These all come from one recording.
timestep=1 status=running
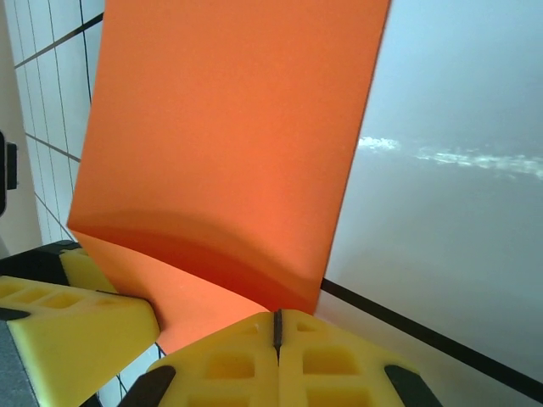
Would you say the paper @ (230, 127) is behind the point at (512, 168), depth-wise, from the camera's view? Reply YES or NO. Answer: YES
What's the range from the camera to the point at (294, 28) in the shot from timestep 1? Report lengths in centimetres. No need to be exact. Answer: 9 cm.
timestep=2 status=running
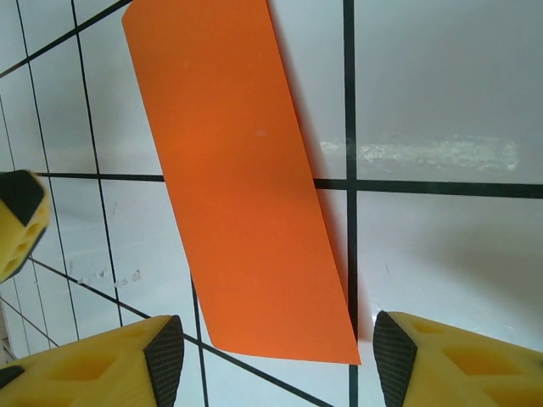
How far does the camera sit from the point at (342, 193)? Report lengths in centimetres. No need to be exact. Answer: That's 13 cm.
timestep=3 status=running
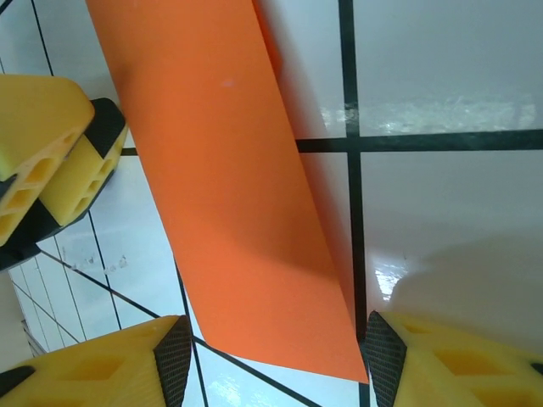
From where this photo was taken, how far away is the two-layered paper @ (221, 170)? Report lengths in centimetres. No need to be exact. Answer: About 12 cm from the camera.
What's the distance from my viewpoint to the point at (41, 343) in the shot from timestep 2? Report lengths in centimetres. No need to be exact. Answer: 43 cm.
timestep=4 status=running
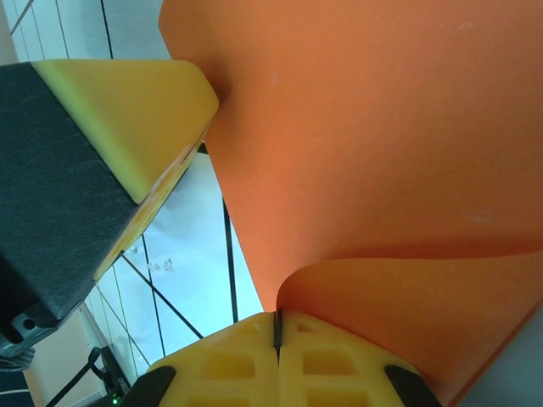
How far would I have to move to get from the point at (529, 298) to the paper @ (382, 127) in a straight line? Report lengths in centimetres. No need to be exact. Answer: I get 4 cm.
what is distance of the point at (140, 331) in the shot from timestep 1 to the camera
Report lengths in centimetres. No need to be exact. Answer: Looks like 12 cm.
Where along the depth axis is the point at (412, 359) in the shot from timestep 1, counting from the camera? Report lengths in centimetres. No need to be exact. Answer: Estimated at 8 cm.
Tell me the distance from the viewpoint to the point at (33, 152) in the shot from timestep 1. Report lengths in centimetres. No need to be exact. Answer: It's roughly 52 cm from the lens.
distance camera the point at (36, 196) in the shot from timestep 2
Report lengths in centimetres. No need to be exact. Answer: Roughly 16 cm.
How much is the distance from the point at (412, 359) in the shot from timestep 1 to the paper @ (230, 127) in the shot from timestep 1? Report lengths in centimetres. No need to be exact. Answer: About 9 cm apart.
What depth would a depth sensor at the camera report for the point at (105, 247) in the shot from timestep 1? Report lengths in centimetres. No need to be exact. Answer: Somewhere near 14 cm.
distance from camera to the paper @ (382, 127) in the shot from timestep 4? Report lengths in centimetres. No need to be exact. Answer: 7 cm, roughly.
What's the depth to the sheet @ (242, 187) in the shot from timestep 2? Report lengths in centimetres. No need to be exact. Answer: 16 cm, roughly.
